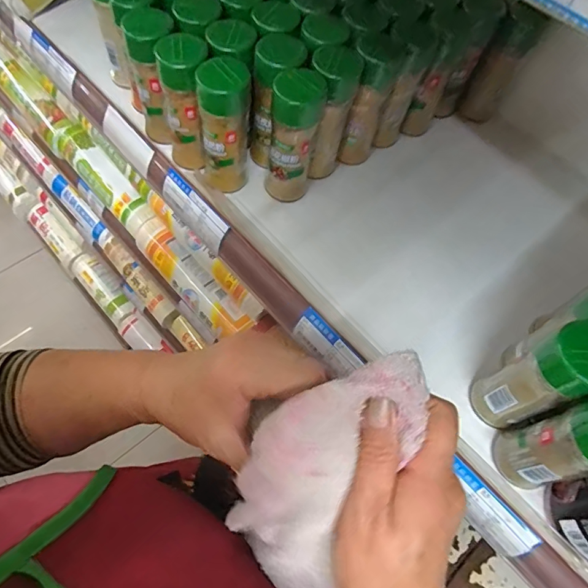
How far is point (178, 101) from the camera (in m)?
0.369
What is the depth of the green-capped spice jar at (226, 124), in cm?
37.8
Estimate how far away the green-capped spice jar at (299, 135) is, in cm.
38.5
